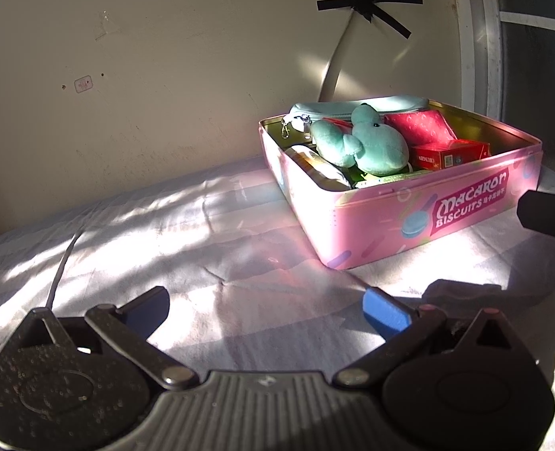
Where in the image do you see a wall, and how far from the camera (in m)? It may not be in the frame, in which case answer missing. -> [152, 63], 0.40 m
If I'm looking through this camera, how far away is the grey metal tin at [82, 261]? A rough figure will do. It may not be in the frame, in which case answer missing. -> missing
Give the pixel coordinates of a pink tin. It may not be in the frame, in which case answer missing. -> [411, 218]
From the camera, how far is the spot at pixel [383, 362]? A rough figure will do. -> 0.07 m
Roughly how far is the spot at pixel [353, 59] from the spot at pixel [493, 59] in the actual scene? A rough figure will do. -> 0.34 m
